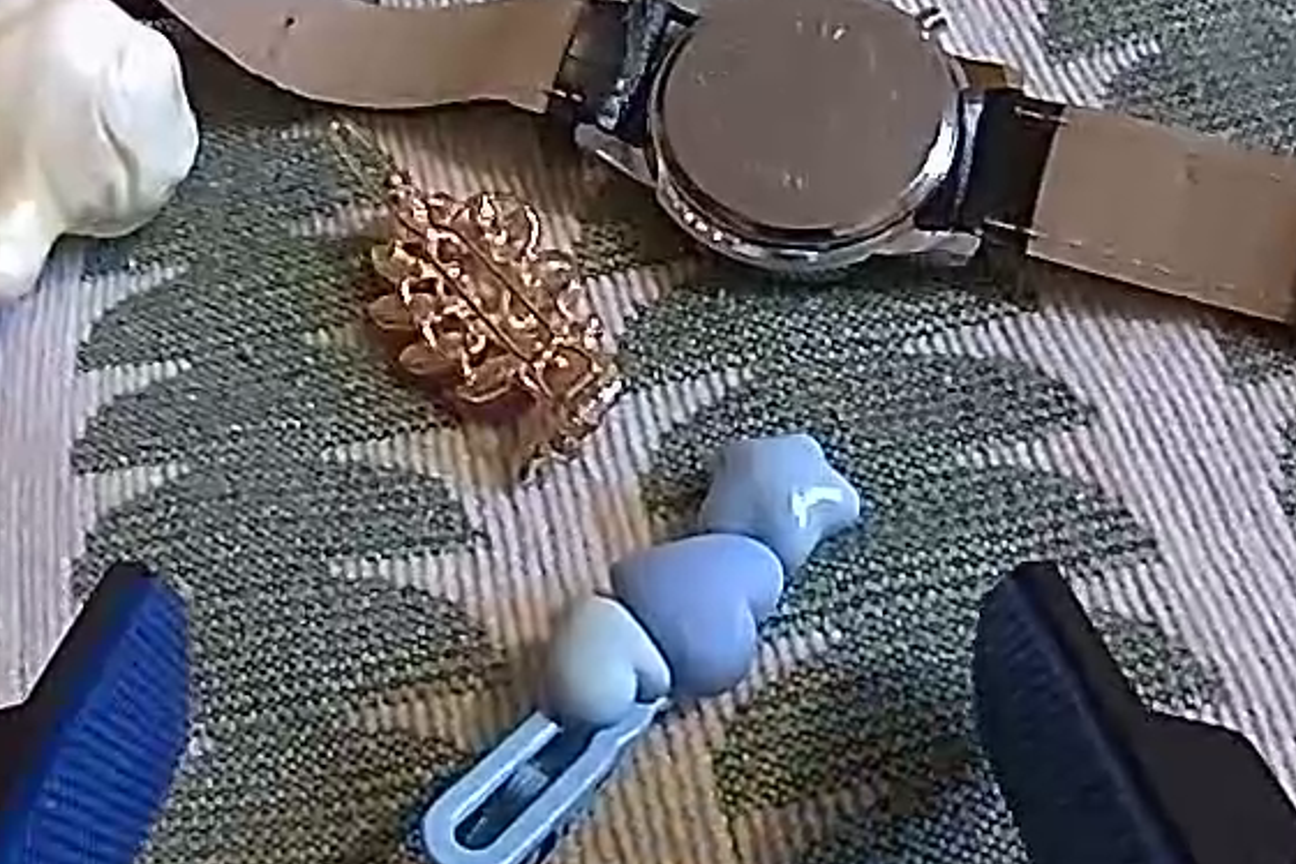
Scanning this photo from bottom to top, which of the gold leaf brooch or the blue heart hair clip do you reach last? The gold leaf brooch.
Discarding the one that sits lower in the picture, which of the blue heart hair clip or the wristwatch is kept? The wristwatch.
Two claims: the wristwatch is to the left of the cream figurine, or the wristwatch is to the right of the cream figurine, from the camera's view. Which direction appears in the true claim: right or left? Right.
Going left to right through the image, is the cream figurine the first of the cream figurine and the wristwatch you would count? Yes.
